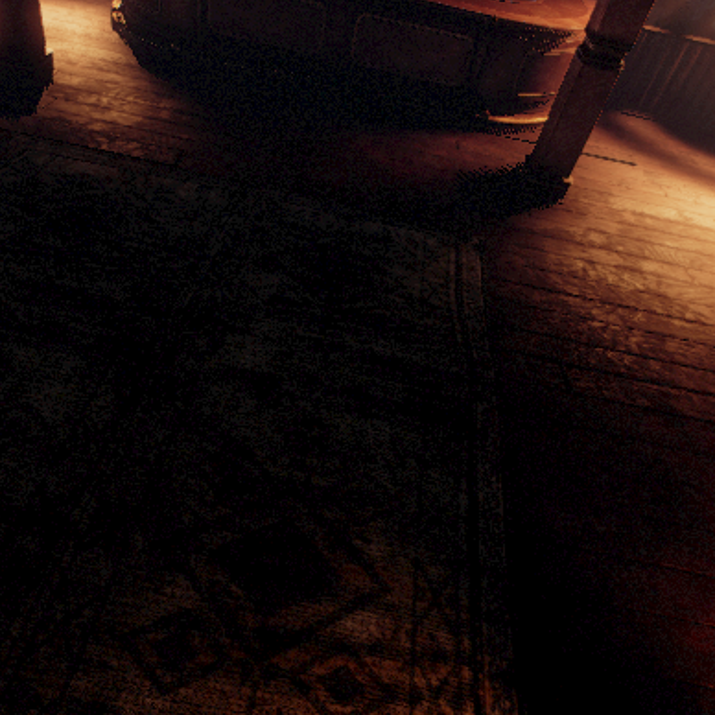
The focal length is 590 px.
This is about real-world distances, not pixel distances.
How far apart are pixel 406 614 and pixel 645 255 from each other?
3714 mm

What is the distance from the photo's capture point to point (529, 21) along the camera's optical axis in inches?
211

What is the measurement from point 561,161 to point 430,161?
42.0 inches

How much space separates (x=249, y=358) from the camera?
3011mm

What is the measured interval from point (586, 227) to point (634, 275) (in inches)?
25.0

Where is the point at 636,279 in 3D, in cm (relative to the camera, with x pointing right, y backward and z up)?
(202, -446, 56)

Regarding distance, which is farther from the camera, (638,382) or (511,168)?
(511,168)

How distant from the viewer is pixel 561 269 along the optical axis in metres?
4.34

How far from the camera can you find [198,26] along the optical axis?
219 inches

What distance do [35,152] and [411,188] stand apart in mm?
2790

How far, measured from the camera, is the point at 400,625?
2.16 metres

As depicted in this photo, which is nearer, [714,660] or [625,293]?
[714,660]

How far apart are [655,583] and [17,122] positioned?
5.01 meters

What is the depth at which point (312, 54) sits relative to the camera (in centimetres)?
566

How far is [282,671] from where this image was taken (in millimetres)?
1960

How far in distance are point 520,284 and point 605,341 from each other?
663 millimetres

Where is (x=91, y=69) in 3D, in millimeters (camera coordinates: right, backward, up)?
(-2428, -5301, 2603)

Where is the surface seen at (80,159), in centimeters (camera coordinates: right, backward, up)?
(-197, -410, 139)

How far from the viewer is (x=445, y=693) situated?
202 cm

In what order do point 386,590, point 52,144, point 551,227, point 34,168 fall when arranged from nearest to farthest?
point 386,590
point 34,168
point 52,144
point 551,227

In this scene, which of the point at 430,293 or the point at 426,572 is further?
the point at 430,293

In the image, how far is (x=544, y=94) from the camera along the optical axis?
237 inches

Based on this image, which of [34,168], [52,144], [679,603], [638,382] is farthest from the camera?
[52,144]
